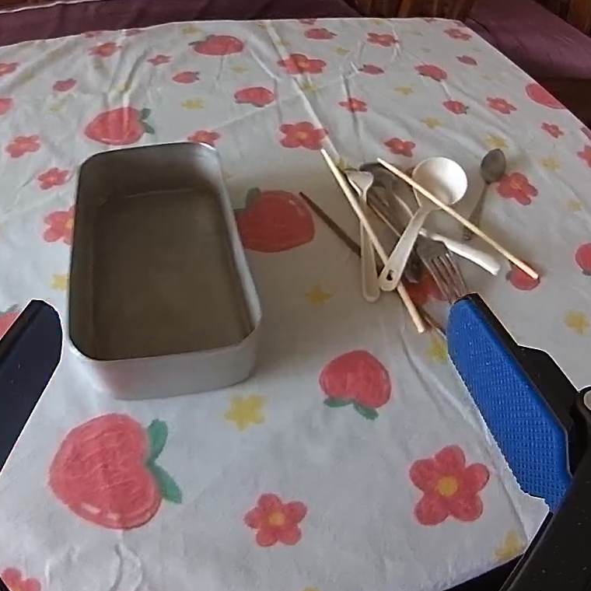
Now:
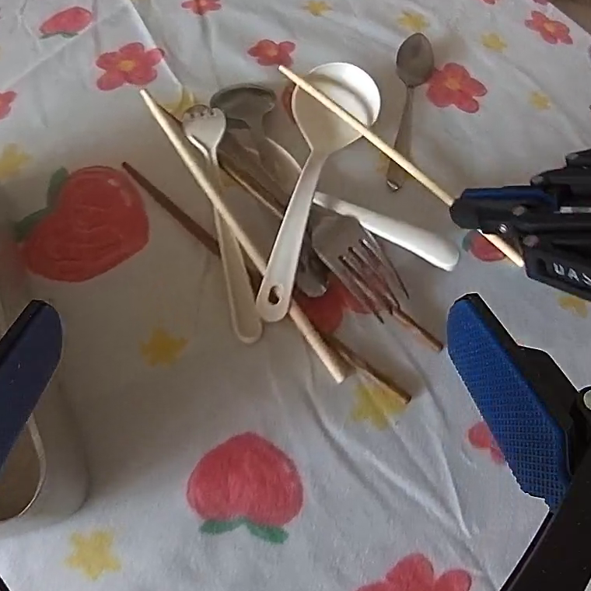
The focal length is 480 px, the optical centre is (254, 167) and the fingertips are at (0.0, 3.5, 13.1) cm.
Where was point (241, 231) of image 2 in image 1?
[375, 239]
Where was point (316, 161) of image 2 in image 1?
[424, 211]
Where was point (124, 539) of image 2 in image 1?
[271, 403]
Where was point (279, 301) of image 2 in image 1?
[392, 280]
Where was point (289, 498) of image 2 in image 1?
[382, 393]
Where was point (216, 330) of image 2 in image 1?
[351, 291]
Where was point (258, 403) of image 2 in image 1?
[371, 335]
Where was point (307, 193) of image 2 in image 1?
[417, 226]
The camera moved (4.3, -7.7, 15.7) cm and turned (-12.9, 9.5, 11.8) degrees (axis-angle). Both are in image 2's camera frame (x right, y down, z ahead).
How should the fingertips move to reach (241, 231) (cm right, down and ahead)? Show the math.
In image 1: (375, 239)
Lens distortion: small
Corrected for the turn = (375, 239) rotated by (12.9, -9.5, -11.8) degrees = (294, 113)
Parallax in y = 113 - 231 = -118 px
Pixels from centre = 113 - 167 = -54 px
Depth = (focal length * move down - pixels from centre * move ahead) / parallax = (480 * (-7.7) - (-54) * 15.7) / (-118) = (-3696 - (-847.8)) / (-118) = -2848.2 / (-118) = 24.1 cm
Right of the camera = (x - centre x) * depth / focal length = (241 - 254) * 24.1 / 480 = -0.7 cm
Down from the camera = (y - centre y) * depth / focal length = (231 - 167) * 24.1 / 480 = 3.2 cm
Offset = (right, down, depth) - fingertips = (-0.7, 3.2, 24.1) - (0.0, 3.5, 13.1) = (-0.7, -0.3, 11.0) cm
Is that point where the fingertips would close? no
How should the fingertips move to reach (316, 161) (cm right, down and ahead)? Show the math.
In image 1: (424, 211)
Lens distortion: small
Corrected for the turn = (424, 211) rotated by (12.9, -9.5, -11.8) degrees = (335, 77)
Parallax in y = 77 - 161 = -84 px
Pixels from centre = 77 - 167 = -90 px
Depth = (focal length * move down - pixels from centre * move ahead) / parallax = (480 * (-7.7) - (-90) * 15.7) / (-84) = (-3696 - (-1413)) / (-84) = -2283 / (-84) = 27.2 cm
Right of the camera = (x - centre x) * depth / focal length = (316 - 254) * 27.2 / 480 = 3.5 cm
Down from the camera = (y - centre y) * depth / focal length = (161 - 167) * 27.2 / 480 = -0.3 cm
Offset = (right, down, depth) - fingertips = (3.5, -0.3, 27.2) - (0.0, 3.5, 13.1) = (3.5, -3.8, 14.1) cm
Is that point where the fingertips would close? no
